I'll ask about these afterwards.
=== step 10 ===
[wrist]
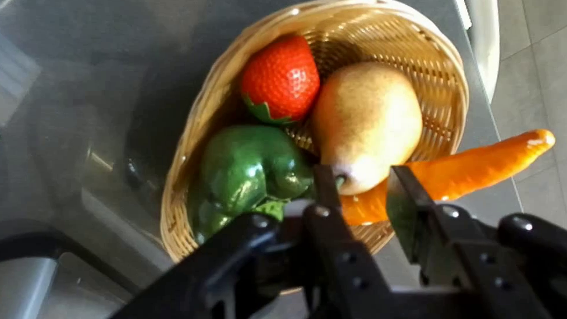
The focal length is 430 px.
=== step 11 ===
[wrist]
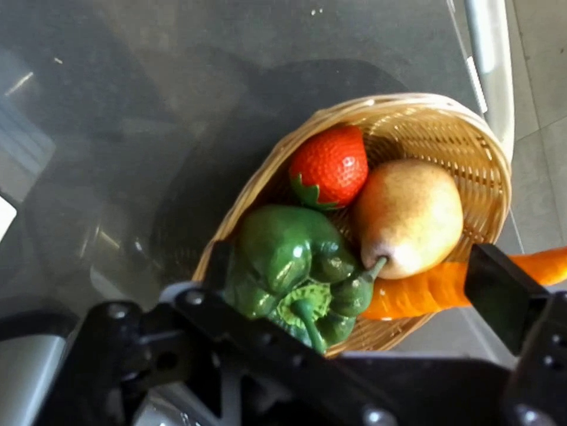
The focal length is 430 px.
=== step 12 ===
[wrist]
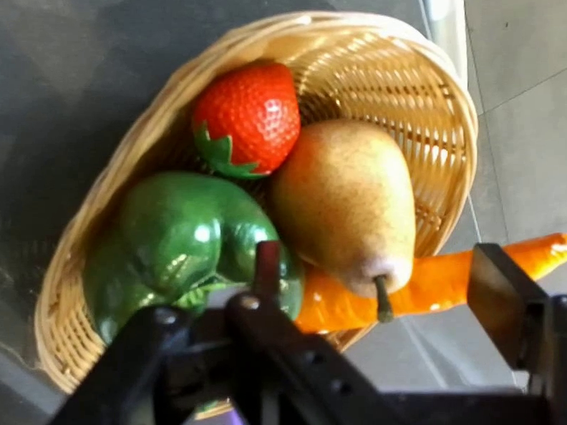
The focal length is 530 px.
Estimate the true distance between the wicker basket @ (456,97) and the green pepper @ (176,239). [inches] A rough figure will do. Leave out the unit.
5
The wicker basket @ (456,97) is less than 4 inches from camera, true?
no
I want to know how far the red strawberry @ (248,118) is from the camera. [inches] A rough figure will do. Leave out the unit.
7
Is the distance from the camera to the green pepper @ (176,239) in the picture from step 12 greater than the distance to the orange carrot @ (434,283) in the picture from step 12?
no
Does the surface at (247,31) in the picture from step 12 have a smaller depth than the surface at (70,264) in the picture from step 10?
yes
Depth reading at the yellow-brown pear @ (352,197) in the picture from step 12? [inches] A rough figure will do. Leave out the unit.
8
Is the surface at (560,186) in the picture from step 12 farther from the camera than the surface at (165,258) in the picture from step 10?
yes
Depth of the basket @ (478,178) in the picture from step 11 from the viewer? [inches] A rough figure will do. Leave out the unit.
10
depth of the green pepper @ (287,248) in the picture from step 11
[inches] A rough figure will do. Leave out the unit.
9
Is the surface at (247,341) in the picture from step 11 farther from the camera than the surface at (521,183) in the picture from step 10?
no
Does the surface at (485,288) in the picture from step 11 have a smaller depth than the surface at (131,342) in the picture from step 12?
no
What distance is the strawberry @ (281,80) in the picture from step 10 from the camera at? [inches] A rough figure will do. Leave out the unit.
8
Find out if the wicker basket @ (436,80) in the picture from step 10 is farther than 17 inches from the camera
no
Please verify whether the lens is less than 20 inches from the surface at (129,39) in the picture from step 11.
yes
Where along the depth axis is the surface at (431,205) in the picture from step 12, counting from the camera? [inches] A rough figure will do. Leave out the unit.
10
